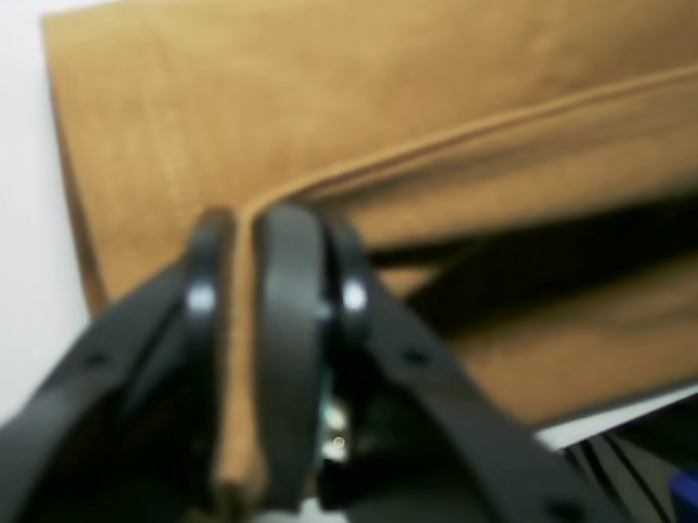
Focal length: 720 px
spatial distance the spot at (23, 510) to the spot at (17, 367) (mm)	113
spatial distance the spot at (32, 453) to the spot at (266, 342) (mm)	36
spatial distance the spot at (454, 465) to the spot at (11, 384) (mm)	126
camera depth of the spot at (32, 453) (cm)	6.7
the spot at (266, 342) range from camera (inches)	3.8
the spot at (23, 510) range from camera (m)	0.060
